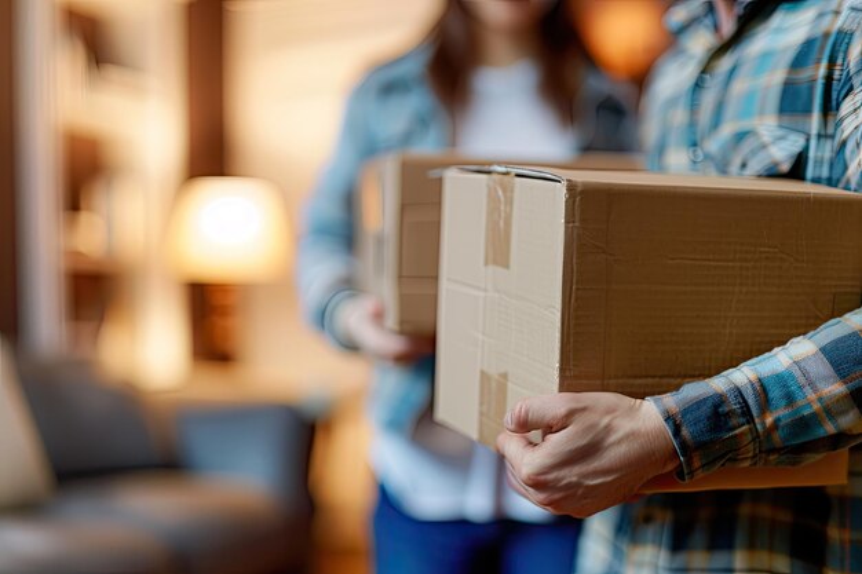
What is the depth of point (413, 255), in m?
1.152
